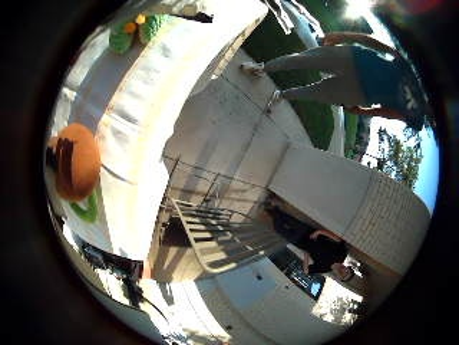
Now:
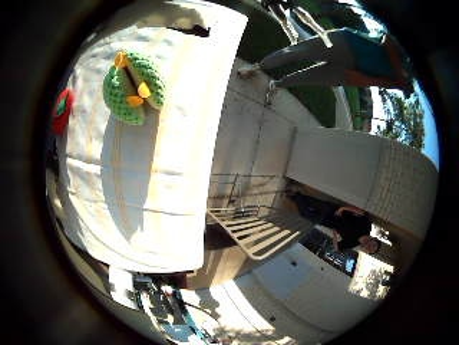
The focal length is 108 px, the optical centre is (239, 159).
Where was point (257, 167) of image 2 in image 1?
[241, 171]
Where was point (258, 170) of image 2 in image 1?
[242, 175]
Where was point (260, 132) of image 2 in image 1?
[252, 138]
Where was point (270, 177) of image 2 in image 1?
[252, 185]
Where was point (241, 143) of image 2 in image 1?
[231, 142]
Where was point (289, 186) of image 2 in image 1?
[269, 199]
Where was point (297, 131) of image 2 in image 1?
[289, 147]
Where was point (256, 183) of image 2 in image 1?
[235, 187]
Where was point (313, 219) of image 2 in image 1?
[287, 237]
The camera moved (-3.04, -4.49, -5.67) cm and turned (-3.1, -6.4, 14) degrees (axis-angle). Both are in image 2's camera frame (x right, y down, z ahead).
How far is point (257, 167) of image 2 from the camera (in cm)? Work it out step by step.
Same point in image 1: (241, 171)
Lens distortion: small
Corrected for the turn = (241, 171) rotated by (3.1, 6.4, -14) degrees = (255, 163)
Disparity in y = 163 - 167 = -4 px, too small to triangulate
Estimated depth ≈ 127.4 cm
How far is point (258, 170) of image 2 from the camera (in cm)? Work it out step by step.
Same point in image 1: (242, 175)
Lens distortion: small
Corrected for the turn = (242, 175) rotated by (3.1, 6.4, -14) degrees = (257, 167)
Disparity in y = 167 - 170 = -3 px, too small to triangulate
Estimated depth ≈ 129.5 cm
